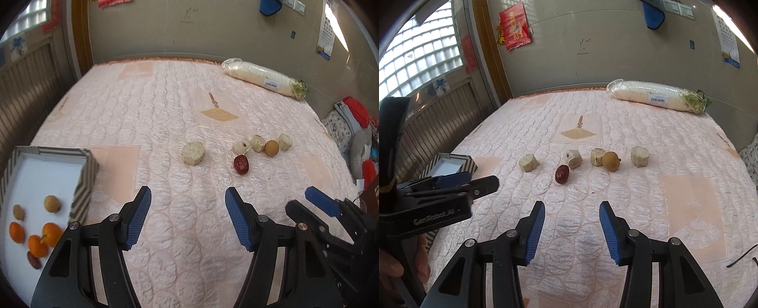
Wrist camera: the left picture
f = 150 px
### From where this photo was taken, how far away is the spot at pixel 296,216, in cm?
approximately 10.1 cm

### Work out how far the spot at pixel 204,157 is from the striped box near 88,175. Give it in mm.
approximately 157 mm

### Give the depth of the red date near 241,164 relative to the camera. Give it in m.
approximately 0.187 m

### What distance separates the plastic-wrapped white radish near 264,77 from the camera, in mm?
approximately 349 mm

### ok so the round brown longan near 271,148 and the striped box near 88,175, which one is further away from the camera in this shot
the round brown longan

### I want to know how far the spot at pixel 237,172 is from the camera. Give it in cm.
approximately 19.0 cm

